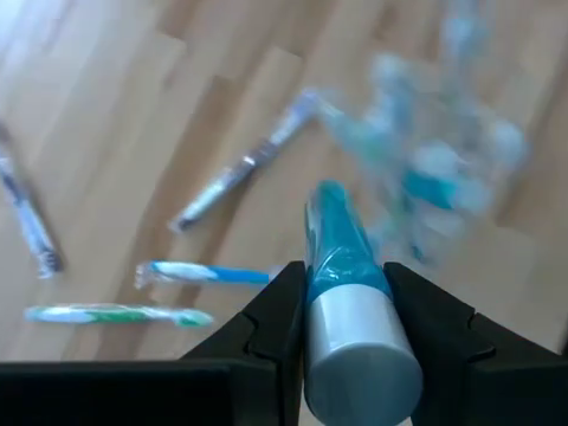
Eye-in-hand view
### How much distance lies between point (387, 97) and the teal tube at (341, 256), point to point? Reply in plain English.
Looks like 12.3 inches.

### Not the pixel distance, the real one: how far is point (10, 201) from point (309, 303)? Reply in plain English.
They're about 17.1 inches apart.

